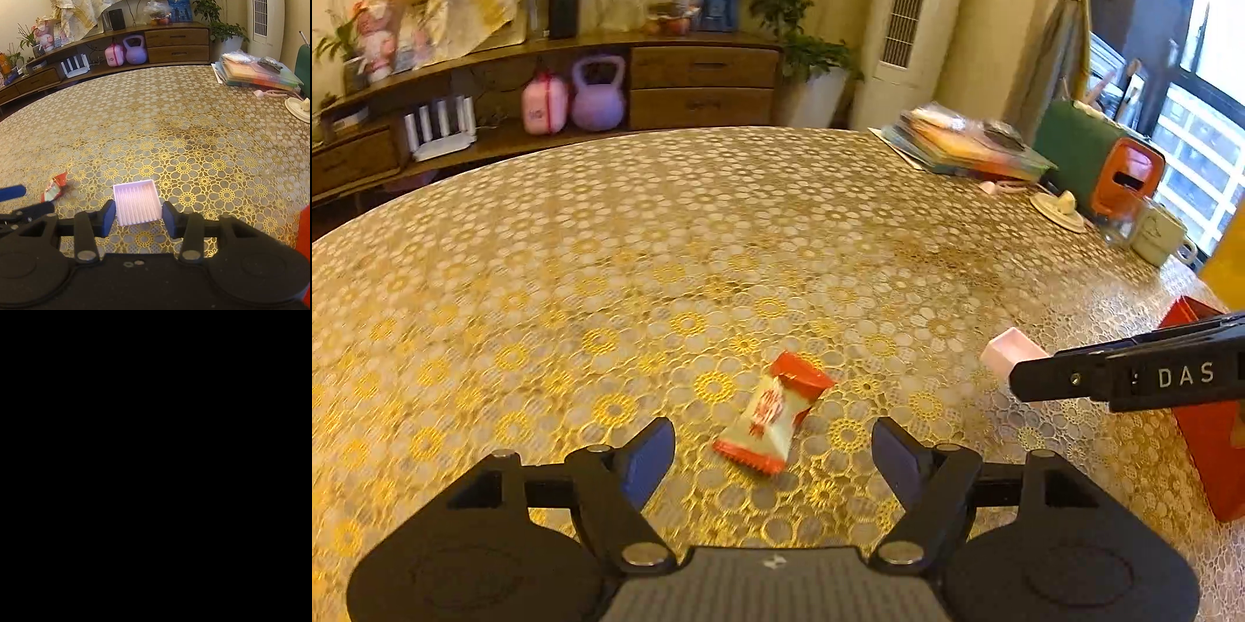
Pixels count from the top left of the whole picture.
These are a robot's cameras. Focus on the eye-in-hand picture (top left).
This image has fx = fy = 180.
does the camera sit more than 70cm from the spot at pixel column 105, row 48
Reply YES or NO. YES
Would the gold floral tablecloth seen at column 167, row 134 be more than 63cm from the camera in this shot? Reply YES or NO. NO
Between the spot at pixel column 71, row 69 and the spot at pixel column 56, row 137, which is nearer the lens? spot at pixel column 56, row 137
